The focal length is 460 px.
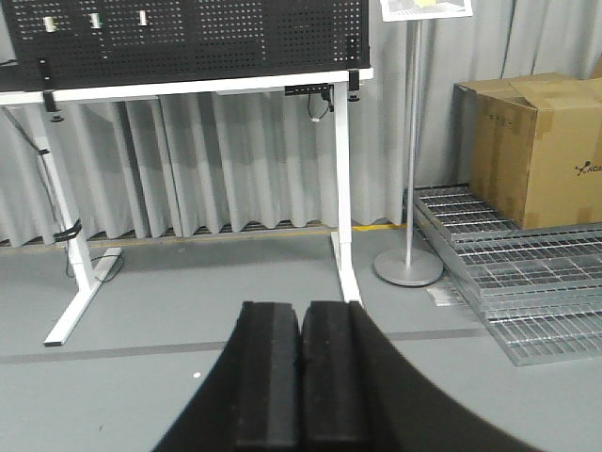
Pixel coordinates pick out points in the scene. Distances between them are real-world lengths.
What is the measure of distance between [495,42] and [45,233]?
2304mm

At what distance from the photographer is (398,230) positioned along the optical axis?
2287mm

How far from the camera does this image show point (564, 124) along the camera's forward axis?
1629mm

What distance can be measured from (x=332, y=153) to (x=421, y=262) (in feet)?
2.095

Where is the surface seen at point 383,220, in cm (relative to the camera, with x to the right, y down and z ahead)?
(41.9, 4.8, 235.9)

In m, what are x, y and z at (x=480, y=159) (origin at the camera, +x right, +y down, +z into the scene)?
(0.776, -0.224, 2.021)

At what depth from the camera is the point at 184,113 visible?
6.836 ft

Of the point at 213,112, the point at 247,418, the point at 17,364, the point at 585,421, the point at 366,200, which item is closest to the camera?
the point at 247,418

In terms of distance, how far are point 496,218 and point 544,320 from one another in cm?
47.1

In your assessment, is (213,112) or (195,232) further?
(195,232)

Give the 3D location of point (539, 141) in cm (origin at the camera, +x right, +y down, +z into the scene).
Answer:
(83.8, -24.5, 164.6)

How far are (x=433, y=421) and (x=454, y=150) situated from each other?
2441 millimetres

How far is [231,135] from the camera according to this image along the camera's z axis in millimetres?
2128

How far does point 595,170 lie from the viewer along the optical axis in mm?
1709

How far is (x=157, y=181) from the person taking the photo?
86.91 inches

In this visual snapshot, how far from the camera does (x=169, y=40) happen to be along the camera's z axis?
1.311 metres

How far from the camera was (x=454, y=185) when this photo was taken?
7.806 feet

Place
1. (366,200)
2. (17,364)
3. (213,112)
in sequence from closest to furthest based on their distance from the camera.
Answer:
1. (17,364)
2. (213,112)
3. (366,200)

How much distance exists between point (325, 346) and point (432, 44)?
2.252m

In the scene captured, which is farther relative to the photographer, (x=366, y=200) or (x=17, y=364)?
(x=366, y=200)

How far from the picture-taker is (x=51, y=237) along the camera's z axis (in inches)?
89.88

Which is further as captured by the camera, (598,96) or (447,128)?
(447,128)

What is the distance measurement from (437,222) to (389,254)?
0.246 metres
